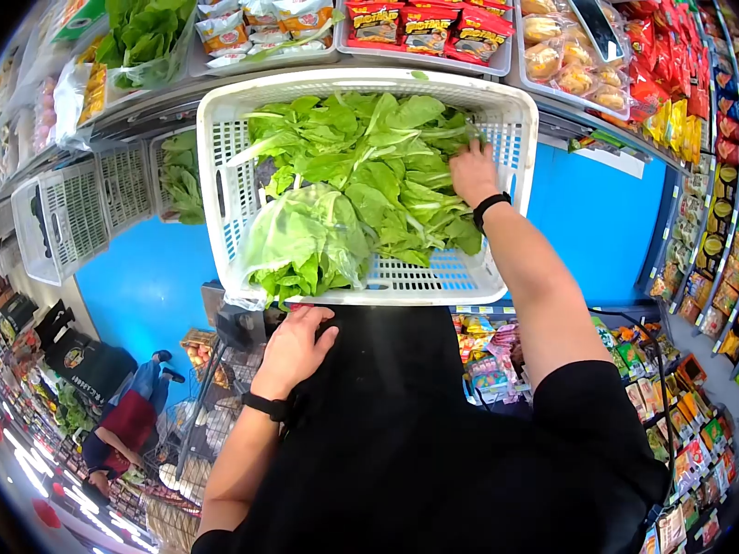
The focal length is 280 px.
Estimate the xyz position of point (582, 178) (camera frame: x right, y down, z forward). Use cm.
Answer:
(120.8, -55.3, 120.8)

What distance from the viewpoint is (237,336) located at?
4.879 feet

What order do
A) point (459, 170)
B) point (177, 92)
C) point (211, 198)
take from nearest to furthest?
1. point (211, 198)
2. point (459, 170)
3. point (177, 92)

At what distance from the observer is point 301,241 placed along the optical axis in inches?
20.76

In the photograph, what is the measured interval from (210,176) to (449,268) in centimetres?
55.8

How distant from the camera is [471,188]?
50.8 centimetres

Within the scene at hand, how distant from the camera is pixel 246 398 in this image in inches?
14.95

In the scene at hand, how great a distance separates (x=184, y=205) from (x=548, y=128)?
1596mm

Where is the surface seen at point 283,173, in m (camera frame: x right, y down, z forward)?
(-0.203, -0.239, 0.611)

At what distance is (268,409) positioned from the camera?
0.37m

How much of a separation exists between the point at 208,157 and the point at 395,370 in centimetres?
50.7

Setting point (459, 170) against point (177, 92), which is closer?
point (459, 170)

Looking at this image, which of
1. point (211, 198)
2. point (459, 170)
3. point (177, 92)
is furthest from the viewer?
point (177, 92)

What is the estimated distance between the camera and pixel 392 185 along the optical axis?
1.795 ft

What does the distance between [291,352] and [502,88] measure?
0.54 m

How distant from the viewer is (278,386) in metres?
0.38

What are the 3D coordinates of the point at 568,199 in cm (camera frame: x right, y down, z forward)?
(117.2, -44.7, 132.6)

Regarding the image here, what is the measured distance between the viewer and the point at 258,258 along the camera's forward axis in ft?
1.77

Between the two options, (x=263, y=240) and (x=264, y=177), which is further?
(x=264, y=177)

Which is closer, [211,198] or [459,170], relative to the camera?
[211,198]

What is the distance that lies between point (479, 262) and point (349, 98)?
482mm

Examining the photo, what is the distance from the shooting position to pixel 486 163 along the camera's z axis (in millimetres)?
506

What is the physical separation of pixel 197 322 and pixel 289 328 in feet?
5.96
